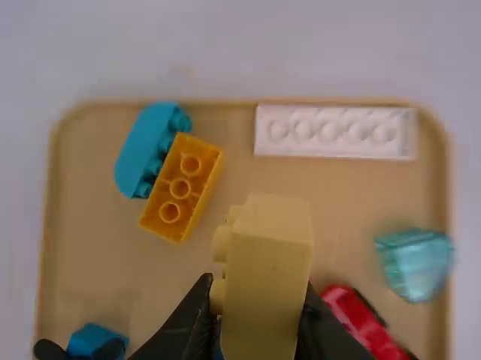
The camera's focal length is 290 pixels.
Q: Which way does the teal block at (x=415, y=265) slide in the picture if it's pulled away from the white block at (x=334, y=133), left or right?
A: right
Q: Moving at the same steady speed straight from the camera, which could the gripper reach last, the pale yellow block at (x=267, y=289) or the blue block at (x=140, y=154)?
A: the blue block
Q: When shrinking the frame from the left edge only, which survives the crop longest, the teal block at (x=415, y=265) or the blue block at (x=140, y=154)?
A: the teal block
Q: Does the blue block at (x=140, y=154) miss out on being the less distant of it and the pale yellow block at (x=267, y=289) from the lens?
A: yes
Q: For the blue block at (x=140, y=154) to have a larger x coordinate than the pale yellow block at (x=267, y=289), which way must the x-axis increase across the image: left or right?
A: left
